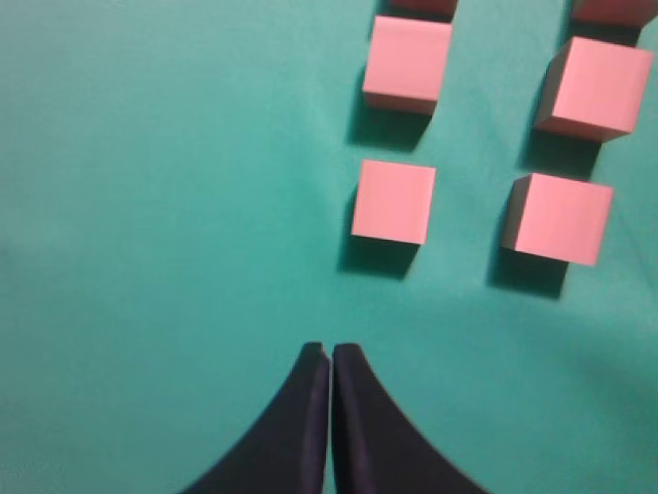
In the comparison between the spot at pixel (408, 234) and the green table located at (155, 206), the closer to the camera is the spot at pixel (408, 234).
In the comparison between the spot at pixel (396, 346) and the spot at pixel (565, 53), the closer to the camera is the spot at pixel (565, 53).
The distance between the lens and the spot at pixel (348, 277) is 233 millimeters.
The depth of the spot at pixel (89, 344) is 249 millimeters.
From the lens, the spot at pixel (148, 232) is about 244 millimeters away.
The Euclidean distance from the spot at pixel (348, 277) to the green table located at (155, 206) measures 99 millimeters.
